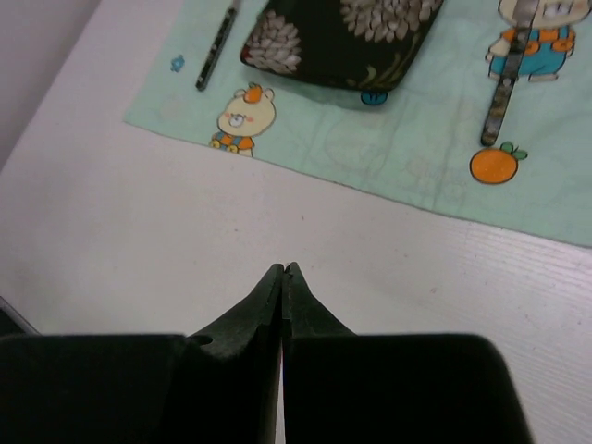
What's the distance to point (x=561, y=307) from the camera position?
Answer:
25.4 centimeters, roughly.
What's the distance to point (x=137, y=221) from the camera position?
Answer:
43.2 centimeters, roughly.
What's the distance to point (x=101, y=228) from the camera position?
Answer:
45.3 centimeters, roughly.
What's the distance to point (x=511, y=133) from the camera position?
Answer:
29.9 centimeters, roughly.
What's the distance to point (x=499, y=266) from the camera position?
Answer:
27.6 centimeters, roughly.
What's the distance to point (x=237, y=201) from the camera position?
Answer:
38.6 centimeters, roughly.
